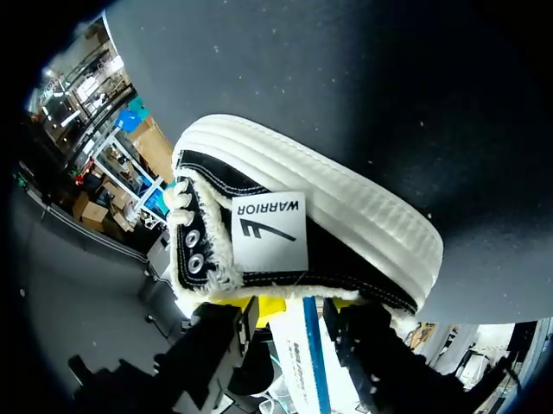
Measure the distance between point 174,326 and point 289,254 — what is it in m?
3.85

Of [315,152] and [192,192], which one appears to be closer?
[315,152]

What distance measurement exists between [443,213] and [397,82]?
0.06 metres

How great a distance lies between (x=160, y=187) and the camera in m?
2.32

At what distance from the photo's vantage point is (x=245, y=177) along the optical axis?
0.310ft

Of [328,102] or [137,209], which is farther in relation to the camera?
[137,209]

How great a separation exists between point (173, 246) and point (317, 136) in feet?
0.34

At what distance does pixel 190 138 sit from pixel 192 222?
0.227 feet

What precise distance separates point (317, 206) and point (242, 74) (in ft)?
0.27

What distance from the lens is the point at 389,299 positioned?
0.213ft

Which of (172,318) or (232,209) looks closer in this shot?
(232,209)

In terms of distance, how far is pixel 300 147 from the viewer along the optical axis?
0.09 metres

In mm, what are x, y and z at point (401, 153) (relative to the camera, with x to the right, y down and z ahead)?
(45, -26, 58)

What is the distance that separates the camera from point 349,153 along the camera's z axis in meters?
0.08

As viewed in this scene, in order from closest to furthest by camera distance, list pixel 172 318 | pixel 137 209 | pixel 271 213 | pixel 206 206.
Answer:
1. pixel 271 213
2. pixel 206 206
3. pixel 137 209
4. pixel 172 318

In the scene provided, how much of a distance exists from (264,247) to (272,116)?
2.81 inches

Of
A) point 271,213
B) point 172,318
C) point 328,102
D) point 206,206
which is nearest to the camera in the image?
point 328,102

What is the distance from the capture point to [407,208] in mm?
72

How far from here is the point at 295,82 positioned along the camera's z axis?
61 mm

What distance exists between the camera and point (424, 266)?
0.211ft

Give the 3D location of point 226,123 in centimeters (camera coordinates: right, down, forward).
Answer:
(-4.2, -6.6, 10.8)

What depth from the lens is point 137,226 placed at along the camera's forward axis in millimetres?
2497

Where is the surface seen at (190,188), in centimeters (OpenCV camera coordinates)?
(-7.1, -2.3, 11.8)
